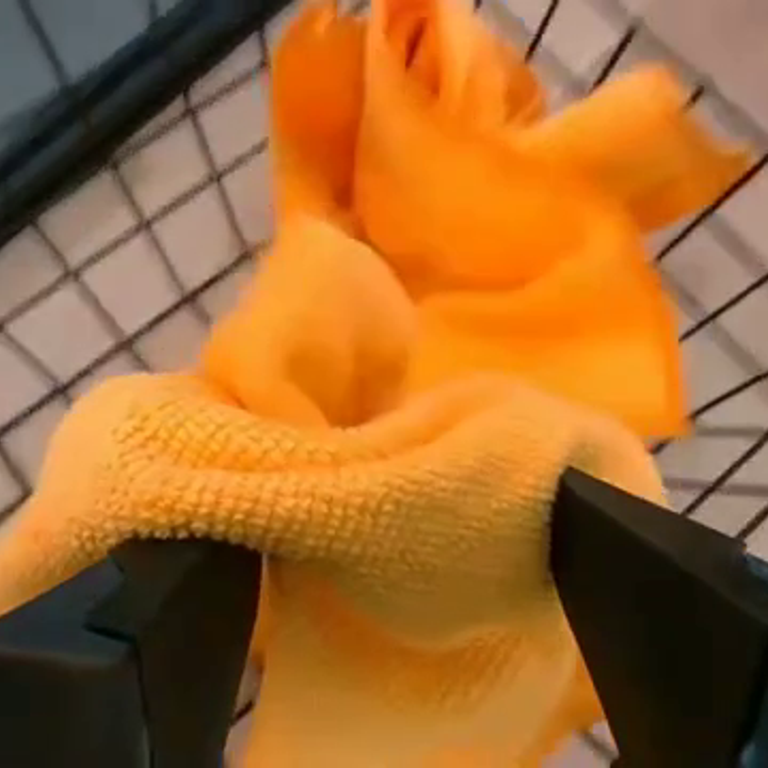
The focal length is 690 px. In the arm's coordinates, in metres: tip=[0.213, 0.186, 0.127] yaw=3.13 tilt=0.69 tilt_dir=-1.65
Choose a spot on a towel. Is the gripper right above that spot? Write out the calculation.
Towel: at (438, 361)
Where the gripper would land: (406, 512)
Error right in the image ~ 0.023 m
Error up in the image ~ 0.061 m
Image right, in the arm's axes = (cos(yaw), sin(yaw)) = (cos(3.13), sin(3.13)) = (-1.000, 0.012)
Image up, in the arm's axes = (-sin(yaw), cos(yaw)) = (-0.012, -1.000)
Move = error right * image right + error up * image up = 0.023 * (-1.000, 0.012) + 0.061 * (-0.012, -1.000) = (-0.024, -0.061) m
Target = tip + move = (0.213, 0.186) + (-0.024, -0.061) = (0.189, 0.125) m
Distance to move = sqrt((-0.024)**2 + (-0.061)**2) = 0.066 m
Lined up (within 0.02 m)? 0.066 >= 0.02, so no
